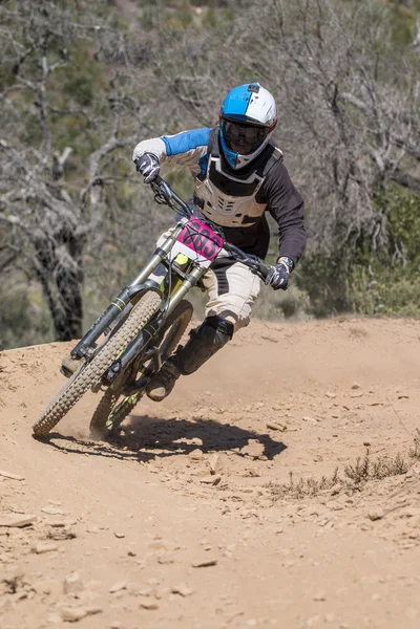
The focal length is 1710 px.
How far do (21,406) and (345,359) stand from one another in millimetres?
4887

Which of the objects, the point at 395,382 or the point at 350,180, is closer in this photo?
the point at 395,382

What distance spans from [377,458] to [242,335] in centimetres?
582

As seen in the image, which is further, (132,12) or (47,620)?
(132,12)

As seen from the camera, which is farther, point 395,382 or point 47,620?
point 395,382

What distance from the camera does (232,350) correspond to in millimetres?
16719

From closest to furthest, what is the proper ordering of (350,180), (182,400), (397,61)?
(182,400)
(350,180)
(397,61)

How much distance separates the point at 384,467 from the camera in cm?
995

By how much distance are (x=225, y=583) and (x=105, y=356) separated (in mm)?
3850

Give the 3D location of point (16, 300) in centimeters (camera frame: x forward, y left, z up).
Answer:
(3500, 398, 29)

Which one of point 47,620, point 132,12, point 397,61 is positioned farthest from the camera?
point 132,12

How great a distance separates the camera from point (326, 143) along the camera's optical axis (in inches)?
992

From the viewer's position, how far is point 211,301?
11977mm

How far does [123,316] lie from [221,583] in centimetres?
459

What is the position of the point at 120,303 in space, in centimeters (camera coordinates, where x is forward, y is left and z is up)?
(1086, 57, 7)

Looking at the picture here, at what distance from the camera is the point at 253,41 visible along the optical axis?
29.7 meters

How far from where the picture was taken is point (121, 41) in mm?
32125

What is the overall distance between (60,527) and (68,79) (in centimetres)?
3987

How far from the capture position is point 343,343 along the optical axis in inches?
675

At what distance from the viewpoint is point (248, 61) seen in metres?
29.2

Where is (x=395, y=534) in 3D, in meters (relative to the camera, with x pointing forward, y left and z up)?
(7.46, -0.81, -0.96)

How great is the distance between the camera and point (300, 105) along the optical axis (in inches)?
1026

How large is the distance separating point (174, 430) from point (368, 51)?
1578 cm
